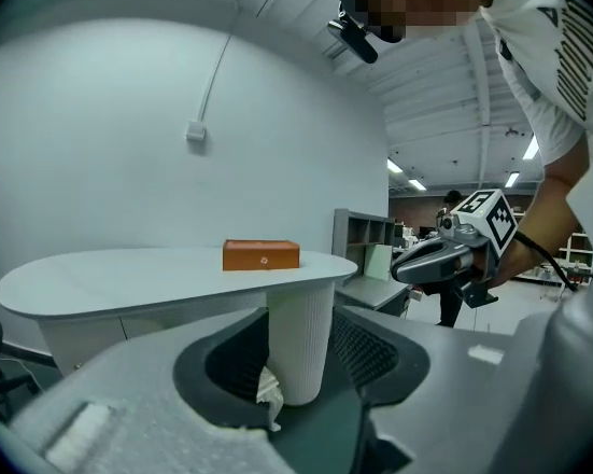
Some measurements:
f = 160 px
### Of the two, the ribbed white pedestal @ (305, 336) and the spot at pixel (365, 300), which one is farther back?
the spot at pixel (365, 300)

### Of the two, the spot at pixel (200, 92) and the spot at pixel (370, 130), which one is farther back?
the spot at pixel (370, 130)

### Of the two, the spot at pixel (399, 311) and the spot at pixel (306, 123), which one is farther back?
the spot at pixel (399, 311)

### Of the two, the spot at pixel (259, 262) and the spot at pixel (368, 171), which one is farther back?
the spot at pixel (368, 171)

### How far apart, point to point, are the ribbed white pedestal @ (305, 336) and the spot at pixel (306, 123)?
roughly 1253 mm

